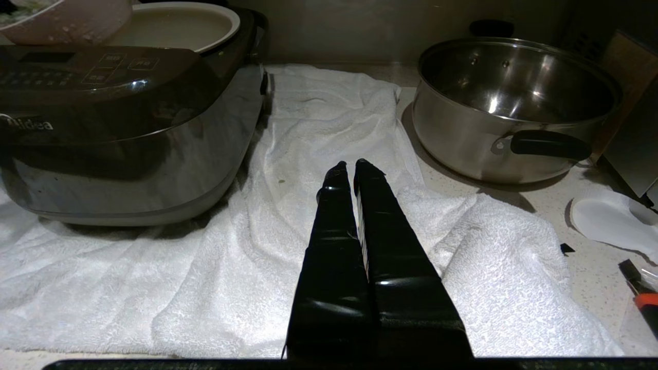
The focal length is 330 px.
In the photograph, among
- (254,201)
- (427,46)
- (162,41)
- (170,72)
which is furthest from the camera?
(427,46)

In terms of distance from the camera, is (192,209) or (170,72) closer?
(170,72)

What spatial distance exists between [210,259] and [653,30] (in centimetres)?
58.5

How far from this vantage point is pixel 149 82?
0.260m

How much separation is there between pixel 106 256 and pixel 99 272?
0.75 inches

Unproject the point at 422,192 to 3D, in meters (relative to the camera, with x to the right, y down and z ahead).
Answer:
(0.114, 0.008, 0.395)

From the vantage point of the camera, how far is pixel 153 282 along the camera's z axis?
335 millimetres

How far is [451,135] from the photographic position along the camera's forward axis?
0.425 meters

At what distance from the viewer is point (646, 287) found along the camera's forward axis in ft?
1.113

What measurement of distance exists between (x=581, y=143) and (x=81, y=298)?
51.6 cm

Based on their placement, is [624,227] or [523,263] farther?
[624,227]

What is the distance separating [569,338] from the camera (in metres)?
0.243

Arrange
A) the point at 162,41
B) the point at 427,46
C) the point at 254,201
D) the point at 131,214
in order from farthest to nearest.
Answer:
the point at 427,46 → the point at 162,41 → the point at 254,201 → the point at 131,214

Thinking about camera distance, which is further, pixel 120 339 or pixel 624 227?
pixel 624 227

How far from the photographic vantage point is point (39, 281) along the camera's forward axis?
1.105 feet

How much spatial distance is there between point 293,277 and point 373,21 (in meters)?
0.493

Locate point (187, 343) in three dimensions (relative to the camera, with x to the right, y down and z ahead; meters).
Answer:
(-0.123, 0.139, 0.288)

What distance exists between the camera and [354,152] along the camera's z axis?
487 millimetres

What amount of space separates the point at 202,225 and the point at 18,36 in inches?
9.32

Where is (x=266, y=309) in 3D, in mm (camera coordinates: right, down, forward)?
(-59, 119, 315)

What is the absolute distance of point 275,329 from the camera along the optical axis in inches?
11.86

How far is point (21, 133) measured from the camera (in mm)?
259

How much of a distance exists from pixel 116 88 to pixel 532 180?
0.469m
